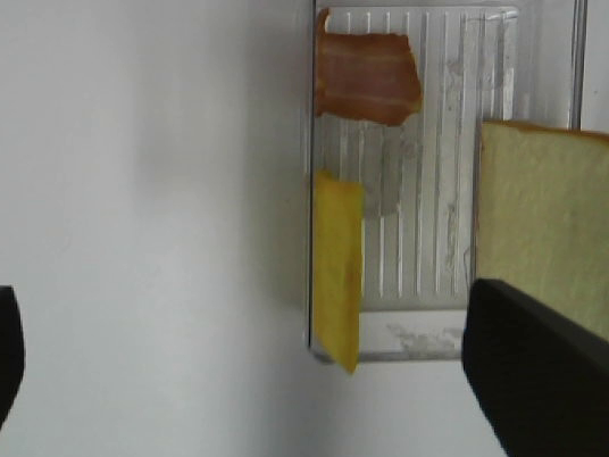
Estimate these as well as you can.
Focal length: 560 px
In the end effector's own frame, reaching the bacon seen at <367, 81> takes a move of 2.9 in right, 0.4 in up and 8.5 in forward.
